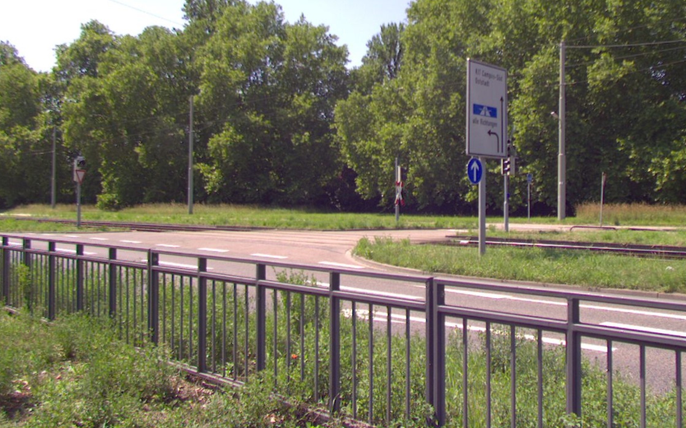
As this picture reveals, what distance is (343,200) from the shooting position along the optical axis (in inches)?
2706

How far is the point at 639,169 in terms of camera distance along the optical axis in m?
38.3

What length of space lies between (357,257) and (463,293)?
235 inches

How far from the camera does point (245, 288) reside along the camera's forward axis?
10954 millimetres

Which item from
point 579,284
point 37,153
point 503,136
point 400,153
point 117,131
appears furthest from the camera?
point 37,153

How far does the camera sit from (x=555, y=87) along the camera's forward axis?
3942 cm

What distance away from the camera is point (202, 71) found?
65.1 m

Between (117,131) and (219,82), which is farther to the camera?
(117,131)

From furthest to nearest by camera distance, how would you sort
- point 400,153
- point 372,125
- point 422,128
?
1. point 372,125
2. point 400,153
3. point 422,128

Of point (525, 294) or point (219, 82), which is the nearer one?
point (525, 294)

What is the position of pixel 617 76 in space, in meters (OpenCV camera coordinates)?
(17.52, -8.54, 37.51)

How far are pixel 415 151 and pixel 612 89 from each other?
15595 millimetres

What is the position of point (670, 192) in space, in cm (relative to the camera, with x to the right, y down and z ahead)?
(2083, -130, 3729)

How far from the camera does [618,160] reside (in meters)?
39.6

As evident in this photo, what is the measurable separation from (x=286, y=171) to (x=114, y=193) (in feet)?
61.3

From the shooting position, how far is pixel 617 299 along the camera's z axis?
32.6ft

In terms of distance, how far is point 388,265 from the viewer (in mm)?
14656

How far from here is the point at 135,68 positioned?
223 ft

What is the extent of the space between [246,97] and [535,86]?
34.8 meters

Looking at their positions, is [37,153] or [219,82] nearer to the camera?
[219,82]

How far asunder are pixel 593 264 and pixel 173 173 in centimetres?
6000

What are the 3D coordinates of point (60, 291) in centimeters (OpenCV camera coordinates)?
(-296, 78, 676)

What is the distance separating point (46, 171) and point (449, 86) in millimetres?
58988
